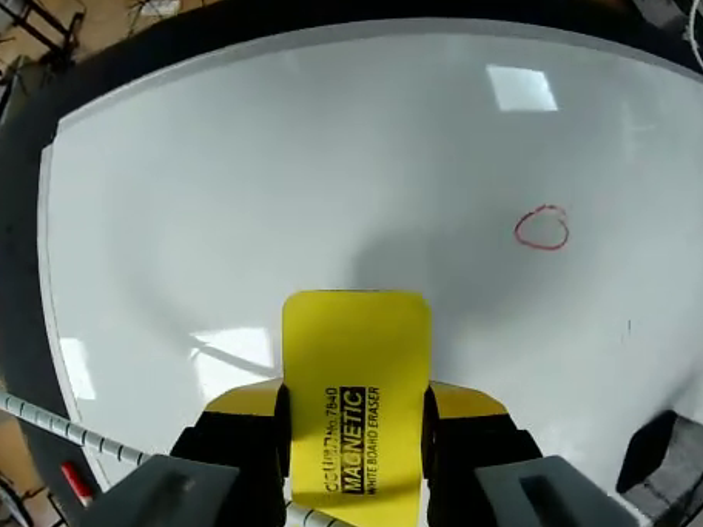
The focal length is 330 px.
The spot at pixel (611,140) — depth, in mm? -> 174 mm.
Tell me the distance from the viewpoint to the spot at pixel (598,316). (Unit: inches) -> 6.9 in.
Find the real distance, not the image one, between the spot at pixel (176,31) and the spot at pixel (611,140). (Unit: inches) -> 13.8 in.
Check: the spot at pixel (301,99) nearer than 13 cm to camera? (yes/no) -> No.
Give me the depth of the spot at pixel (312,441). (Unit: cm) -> 9.2 cm.
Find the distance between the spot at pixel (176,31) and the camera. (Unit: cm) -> 18.2 cm.
